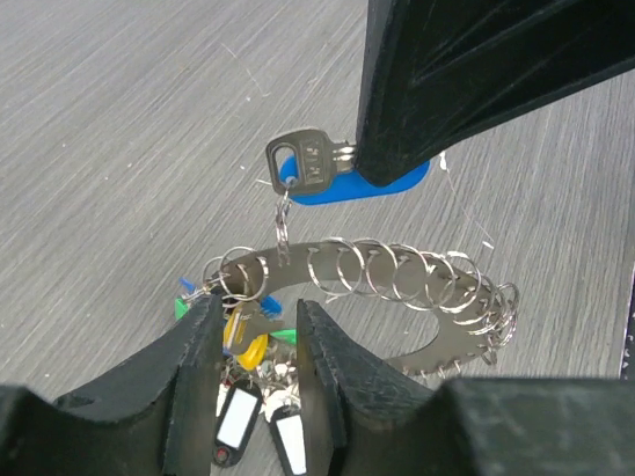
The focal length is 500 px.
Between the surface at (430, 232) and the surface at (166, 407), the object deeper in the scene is the surface at (430, 232).
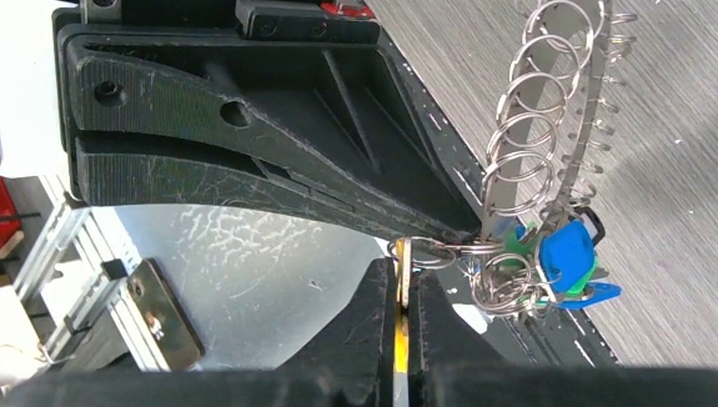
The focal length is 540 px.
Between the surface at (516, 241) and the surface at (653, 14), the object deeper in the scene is the surface at (653, 14).
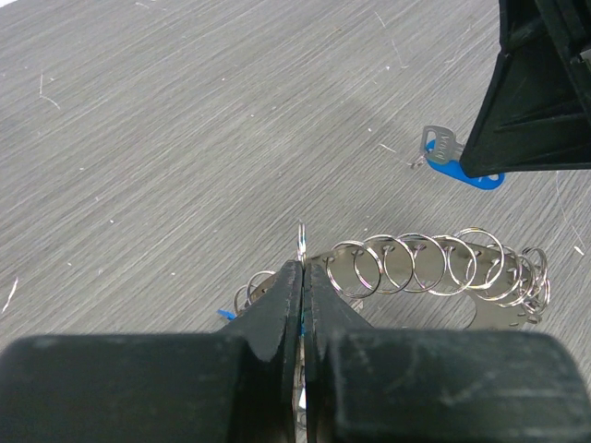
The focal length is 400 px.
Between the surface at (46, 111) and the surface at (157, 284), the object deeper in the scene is the surface at (46, 111).
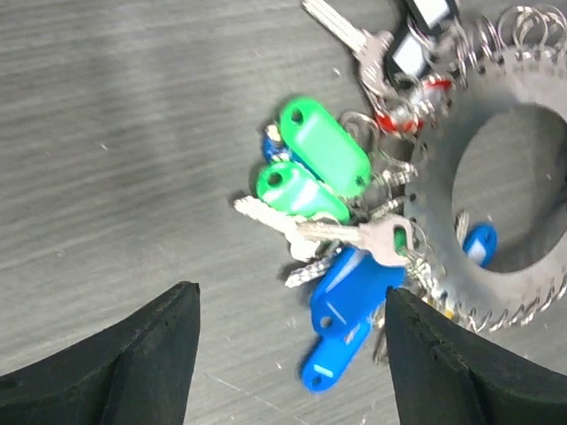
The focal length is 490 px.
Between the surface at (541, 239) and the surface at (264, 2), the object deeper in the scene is the surface at (541, 239).
